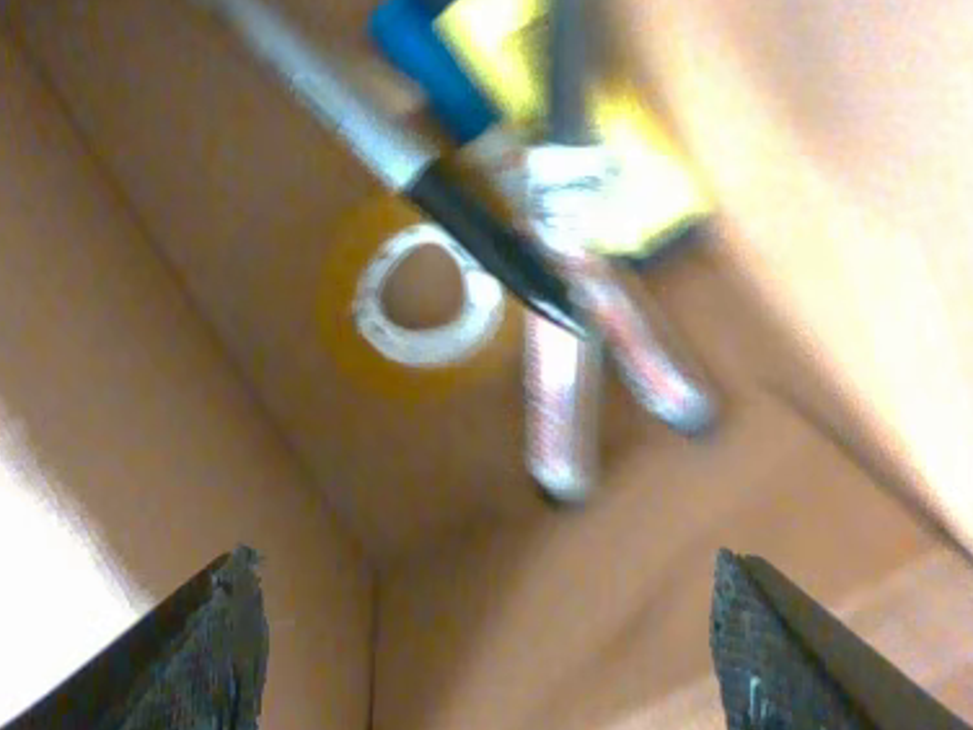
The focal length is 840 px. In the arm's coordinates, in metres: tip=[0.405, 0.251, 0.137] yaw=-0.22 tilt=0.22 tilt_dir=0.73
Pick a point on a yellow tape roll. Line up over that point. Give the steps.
Yellow tape roll: at (412, 304)
Going straight down, the gripper lands at: (432, 286)
Gap right in the picture ≈ -0.005 m
Gap up in the picture ≈ -0.004 m
Picture right, in the arm's axes = (cos(yaw), sin(yaw)) = (cos(-0.22), sin(-0.22)) = (0.976, -0.218)
Picture up, in the arm's axes = (-sin(yaw), cos(yaw)) = (0.218, 0.976)
Move = gap right × picture right + gap up × picture up = -0.005 × (0.976, -0.218) + (-0.004) × (0.218, 0.976) = (-0.006, -0.003) m
Goal = tip + move = (0.405, 0.251) + (-0.006, -0.003) = (0.399, 0.248) m
Distance to move = √((-0.006)² + (-0.003)²) = 0.007 m
Lined up already (within 0.02 m)? 0.007 < 0.02, so yes
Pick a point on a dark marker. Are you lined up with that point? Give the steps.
Dark marker: at (353, 117)
Going straight down, the gripper lands at: (432, 286)
Gap right in the picture ≈ -0.019 m
Gap up in the picture ≈ 0.046 m
Picture right, in the arm's axes = (cos(yaw), sin(yaw)) = (cos(-0.22), sin(-0.22)) = (0.976, -0.218)
Picture up, in the arm's axes = (-sin(yaw), cos(yaw)) = (0.218, 0.976)
Move = gap right × picture right + gap up × picture up = -0.019 × (0.976, -0.218) + 0.046 × (0.218, 0.976) = (-0.009, 0.049) m
Goal = tip + move = (0.405, 0.251) + (-0.009, 0.049) = (0.396, 0.300) m
Distance to move = √((-0.009)² + 0.049²) = 0.050 m
Lined up (within 0.02 m)? 0.050 ≥ 0.02, so no
